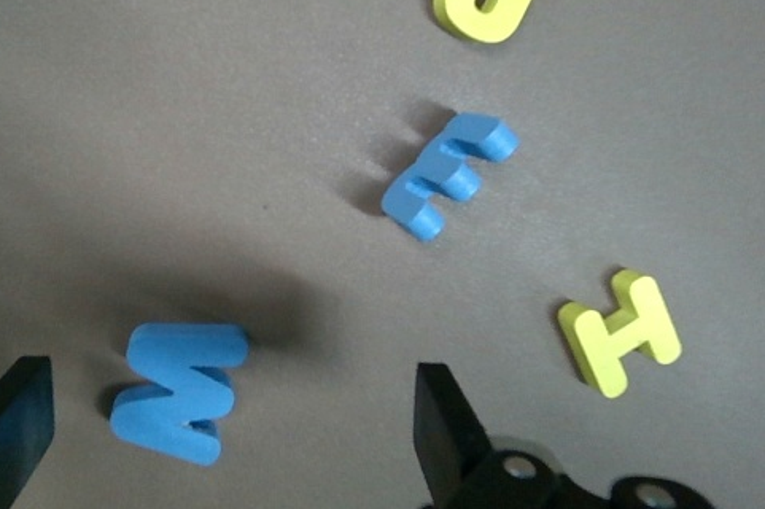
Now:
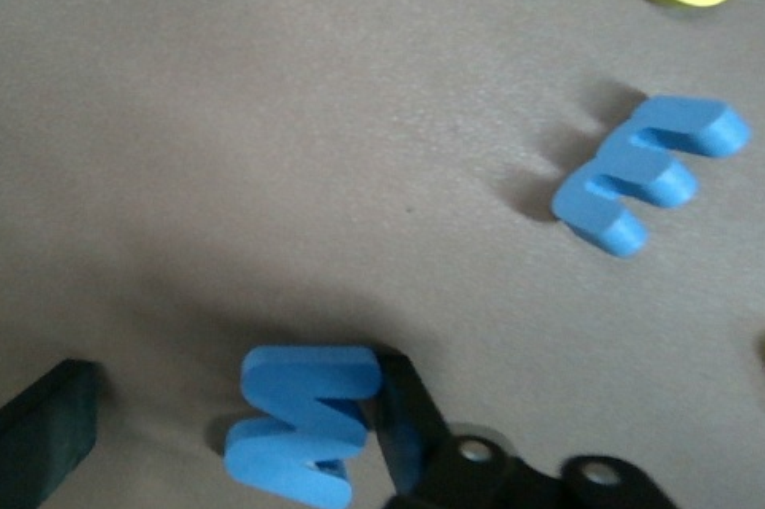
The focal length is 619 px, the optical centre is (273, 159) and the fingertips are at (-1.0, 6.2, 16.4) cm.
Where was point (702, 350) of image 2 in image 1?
[507, 319]
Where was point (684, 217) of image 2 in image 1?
[490, 210]
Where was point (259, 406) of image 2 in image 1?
[142, 374]
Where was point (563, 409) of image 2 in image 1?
[399, 371]
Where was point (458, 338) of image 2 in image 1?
[310, 313]
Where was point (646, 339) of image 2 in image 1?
[463, 311]
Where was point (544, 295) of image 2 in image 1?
[380, 276]
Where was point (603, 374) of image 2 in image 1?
[430, 341]
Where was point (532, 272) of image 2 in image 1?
[369, 258]
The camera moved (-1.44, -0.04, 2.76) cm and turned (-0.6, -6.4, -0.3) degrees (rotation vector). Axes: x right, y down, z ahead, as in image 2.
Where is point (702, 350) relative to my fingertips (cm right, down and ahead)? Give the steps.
In image 1: (507, 319)
Lens distortion: small
Corrected for the turn = (507, 319) rotated by (0.6, 6.4, 0.3) degrees = (588, 321)
Parallax in x = 588 - 702 = -114 px
Pixels from centre = 588 - 273 = 315 px
Depth = (focal length * move right - pixels from centre * move ahead) / parallax = (619 * (-1.44) - 315 * 2.76) / (-114) = (-891.36 - 869.4) / (-114) = -1760.76 / (-114) = 15.4 cm
Right of the camera = (x - centre x) * depth / focal length = (702 - 273) * 15.4 / 619 = 10.7 cm
Down from the camera = (y - centre y) * depth / focal length = (350 - 159) * 15.4 / 619 = 4.8 cm
From the fingertips = (right, down, depth) - fingertips = (10.7, 4.8, 15.4) - (-1.0, 6.2, 16.4) = (11.7, -1.4, -1.0) cm
Would closing now pinch that exact spot? no
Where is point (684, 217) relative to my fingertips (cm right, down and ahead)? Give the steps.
In image 1: (490, 210)
Lens distortion: small
Corrected for the turn = (490, 210) rotated by (0.6, 6.4, 0.3) degrees = (571, 207)
Parallax in x = 571 - 684 = -113 px
Pixels from centre = 571 - 273 = 298 px
Depth = (focal length * move right - pixels from centre * move ahead) / parallax = (619 * (-1.44) - 298 * 2.76) / (-113) = (-891.36 - 822.48) / (-113) = -1713.84 / (-113) = 15.2 cm
Right of the camera ~ 10.3 cm
Down from the camera ~ 1.4 cm
From the fingertips = (right, down, depth) - fingertips = (10.3, 1.4, 15.2) - (-1.0, 6.2, 16.4) = (11.3, -4.8, -1.2) cm
Would closing now pinch that exact spot? no
